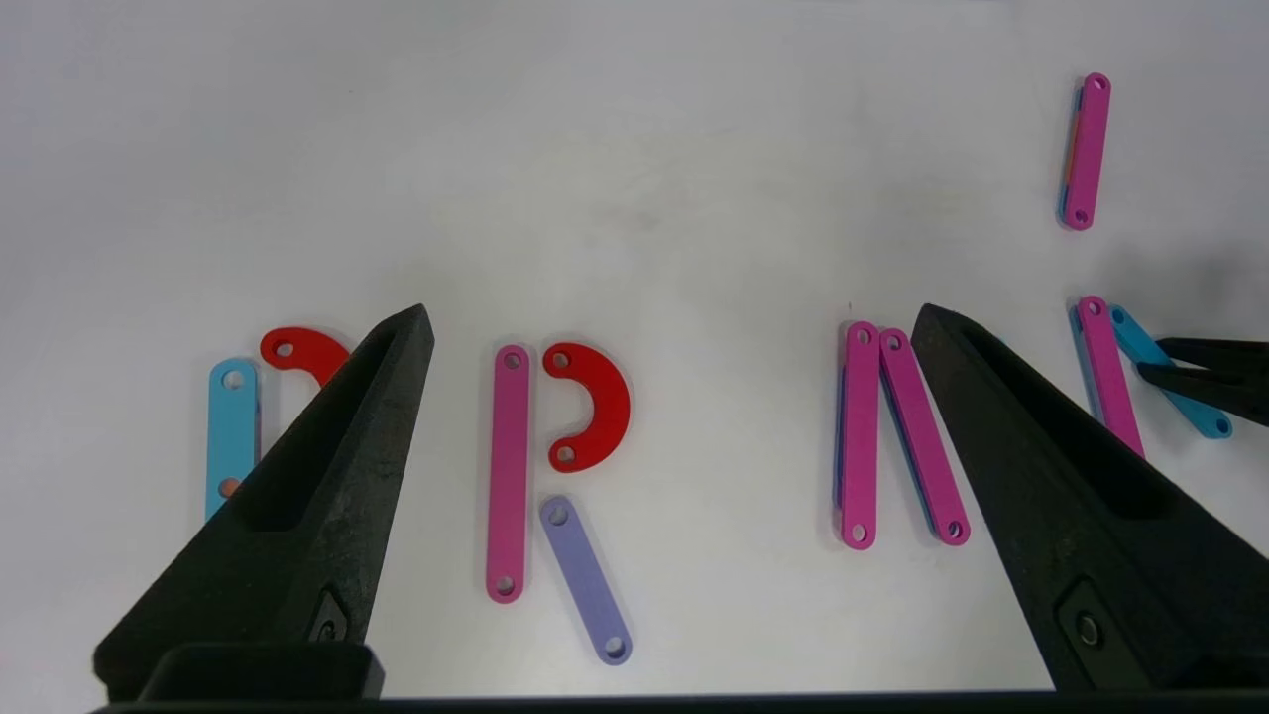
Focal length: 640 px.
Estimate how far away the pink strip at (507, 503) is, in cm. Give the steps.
Actual size ≈ 12.9 cm
Edges: (504, 602), (514, 346)
Size in pixels = √((514 − 504)² + (602 − 346)²) = 256 px
Distance from the camera = focal length × actual size / size in pixels = 640 × 12.9 / 256 = 32.2 cm
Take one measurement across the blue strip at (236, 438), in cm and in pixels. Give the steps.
Actual size ≈ 2.1 cm
Edges: (208, 438), (257, 439)
Size in pixels = √((257 − 208)² + (439 − 438)²) = 49 px
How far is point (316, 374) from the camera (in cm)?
31.4
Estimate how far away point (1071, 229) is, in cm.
44.2
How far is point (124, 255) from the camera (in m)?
0.317
